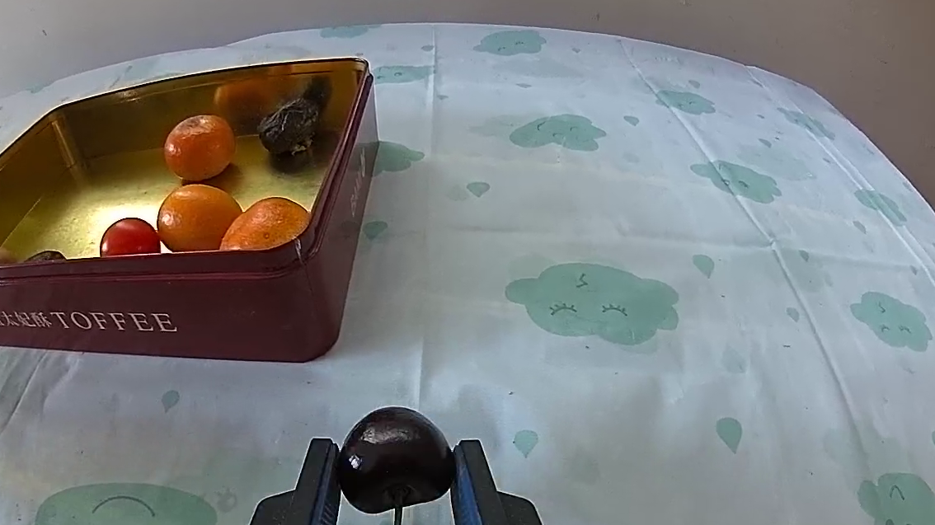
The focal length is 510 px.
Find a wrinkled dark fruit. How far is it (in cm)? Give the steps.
Position in the image: (394, 459)
Edges: (382, 409), (404, 505)
Size in pixels = sqrt((404 - 382)**2 + (505 - 409)**2) = 98 px
Real size ~ 2.3 cm
Distance = focal length * real size / size in pixels = 510 * 2.3 / 98 = 12.0 cm
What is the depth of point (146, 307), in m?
0.165
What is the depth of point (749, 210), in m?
0.233
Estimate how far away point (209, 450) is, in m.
0.159
